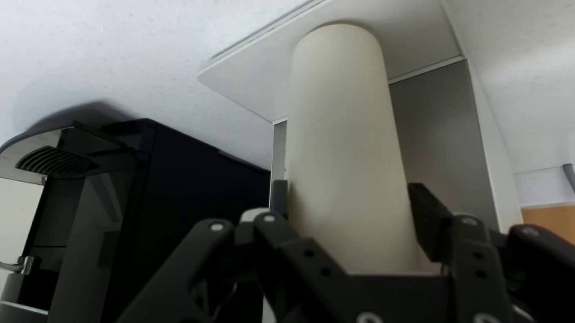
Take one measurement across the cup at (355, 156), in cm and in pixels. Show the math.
Actual span: about 6.0 cm
Endpoints: (284, 176), (399, 145)
Apparent span = sqrt((399 - 284)^2 + (176 - 145)^2) = 119 px
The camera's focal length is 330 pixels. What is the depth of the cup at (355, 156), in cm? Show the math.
Depth = focal length * actual span / apparent span = 330 * 6.0 / 119 = 16.6 cm
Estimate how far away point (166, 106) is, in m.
0.350
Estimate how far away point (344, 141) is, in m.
0.156
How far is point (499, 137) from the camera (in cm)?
34.5
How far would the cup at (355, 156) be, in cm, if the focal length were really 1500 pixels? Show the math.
Depth = focal length * actual span / apparent span = 1500 * 6.0 / 119 = 75.6 cm
